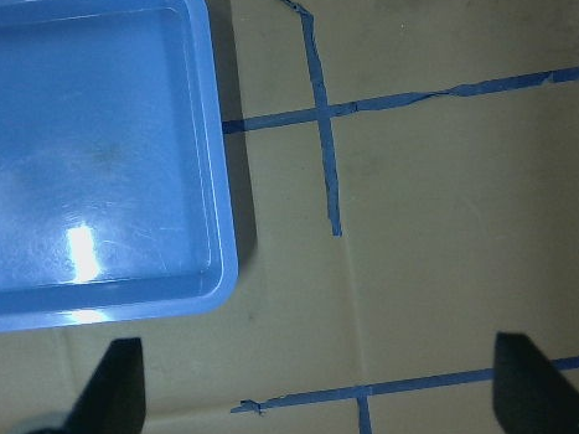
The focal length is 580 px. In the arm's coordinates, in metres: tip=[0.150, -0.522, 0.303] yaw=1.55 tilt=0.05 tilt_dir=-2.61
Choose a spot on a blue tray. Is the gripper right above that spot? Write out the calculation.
Blue tray: pixel (51, 189)
Going straight down, the gripper lands at: (300, 186)
Gap right in the image ≈ -0.204 m
Gap up in the image ≈ 0.002 m
Image right, in the arm's axes = (cos(yaw), sin(yaw)) = (cos(1.55), sin(1.55)) = (0.021, 1.000)
Image up, in the arm's axes = (-sin(yaw), cos(yaw)) = (-1.000, 0.021)
Move = gap right × image right + gap up × image up = -0.204 × (0.021, 1.000) + 0.002 × (-1.000, 0.021) = (-0.006, -0.204) m
Target = tip + move = (0.150, -0.522) + (-0.006, -0.204) = (0.144, -0.726) m
Length of the move = √((-0.006)² + (-0.204)²) = 0.204 m
Lined up (within 0.02 m)? 0.204 ≥ 0.02, so no
